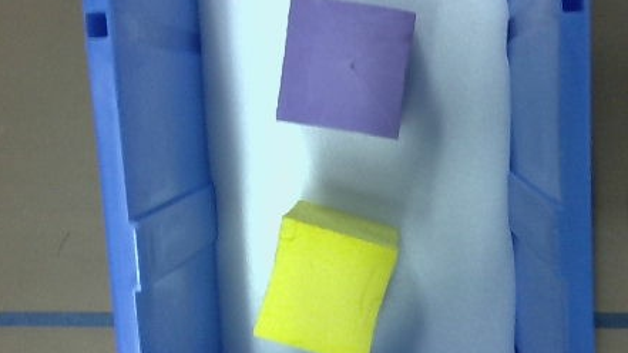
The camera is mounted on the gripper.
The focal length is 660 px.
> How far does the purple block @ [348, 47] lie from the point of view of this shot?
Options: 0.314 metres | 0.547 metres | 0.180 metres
0.314 metres
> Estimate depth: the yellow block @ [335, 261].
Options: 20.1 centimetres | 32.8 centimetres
32.8 centimetres
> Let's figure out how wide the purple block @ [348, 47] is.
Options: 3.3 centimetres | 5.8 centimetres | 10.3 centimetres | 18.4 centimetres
5.8 centimetres
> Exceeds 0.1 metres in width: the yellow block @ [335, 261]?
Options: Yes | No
No
